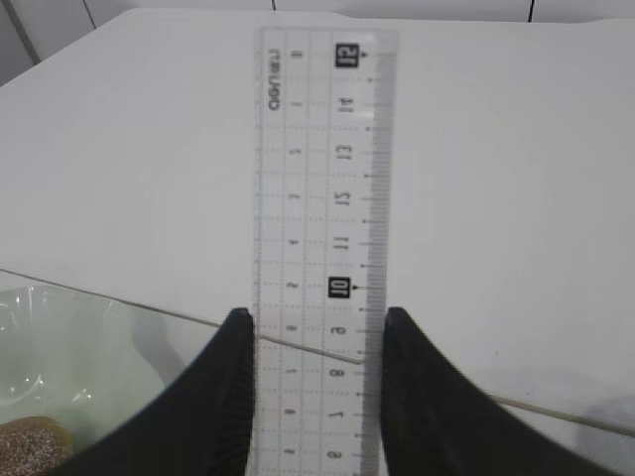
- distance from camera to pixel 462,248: 38.0 centimeters
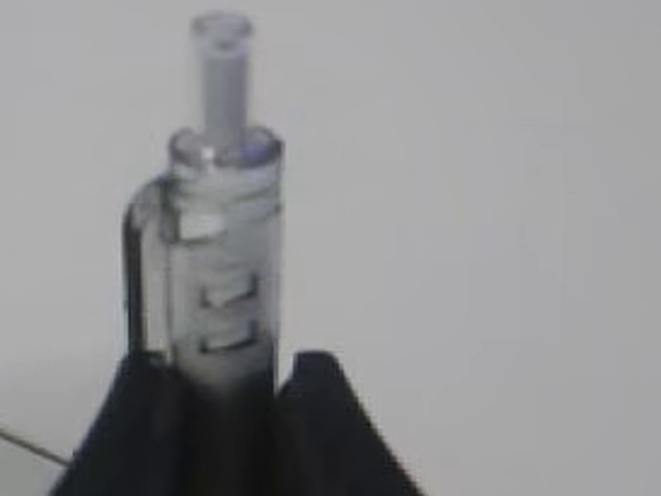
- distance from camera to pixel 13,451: 44.9 centimeters
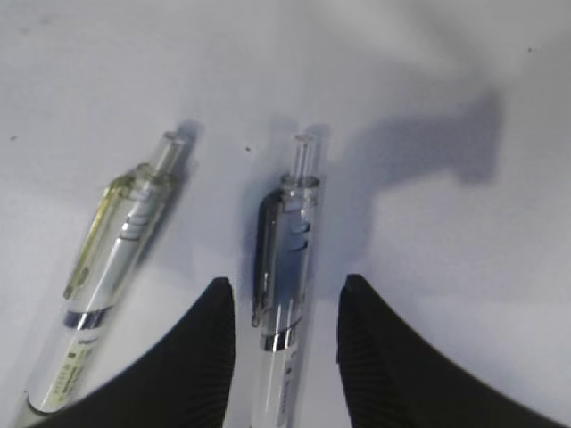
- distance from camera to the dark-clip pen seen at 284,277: 12.2 centimeters
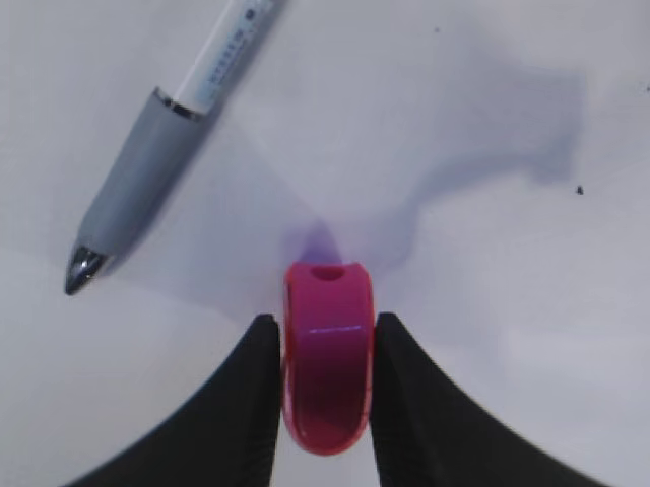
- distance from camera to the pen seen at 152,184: 11.3 centimeters
